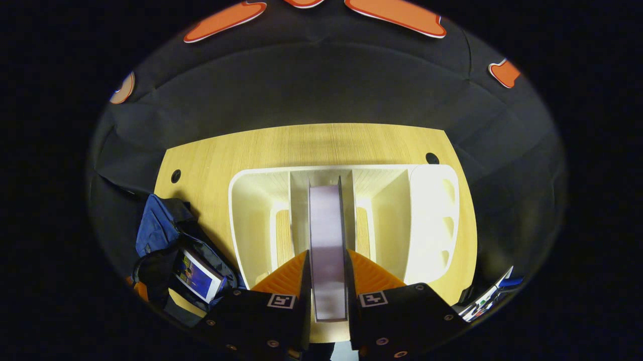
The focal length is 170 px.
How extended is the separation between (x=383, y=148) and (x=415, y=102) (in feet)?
0.578

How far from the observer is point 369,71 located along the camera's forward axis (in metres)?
0.208

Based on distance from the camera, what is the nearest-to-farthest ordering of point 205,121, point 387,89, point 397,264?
1. point 397,264
2. point 387,89
3. point 205,121

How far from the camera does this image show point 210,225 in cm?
34.4

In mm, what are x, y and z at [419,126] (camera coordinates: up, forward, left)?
(229, 445, -329)

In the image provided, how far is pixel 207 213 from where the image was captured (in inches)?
13.90

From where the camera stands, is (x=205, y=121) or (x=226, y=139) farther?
(x=226, y=139)

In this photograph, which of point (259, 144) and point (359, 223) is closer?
point (359, 223)

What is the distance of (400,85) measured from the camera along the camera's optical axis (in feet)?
0.792

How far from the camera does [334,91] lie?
27.4cm

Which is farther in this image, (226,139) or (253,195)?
(226,139)

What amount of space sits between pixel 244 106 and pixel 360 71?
256 millimetres

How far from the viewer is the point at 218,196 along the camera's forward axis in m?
0.368

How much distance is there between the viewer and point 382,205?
0.309 metres

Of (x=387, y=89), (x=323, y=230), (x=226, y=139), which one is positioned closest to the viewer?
(x=323, y=230)

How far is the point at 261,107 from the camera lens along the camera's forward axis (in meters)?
0.311

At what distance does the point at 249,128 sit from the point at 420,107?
0.473 m

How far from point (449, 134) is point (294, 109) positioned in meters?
0.582

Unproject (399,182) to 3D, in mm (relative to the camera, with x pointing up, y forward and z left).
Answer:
(7, 230, -118)

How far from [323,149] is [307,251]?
32.7 centimetres

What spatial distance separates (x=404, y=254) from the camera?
20.8 cm

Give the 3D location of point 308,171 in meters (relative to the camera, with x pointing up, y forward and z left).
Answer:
(0.020, 0.195, 0.017)

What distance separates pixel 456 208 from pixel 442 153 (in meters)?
0.339
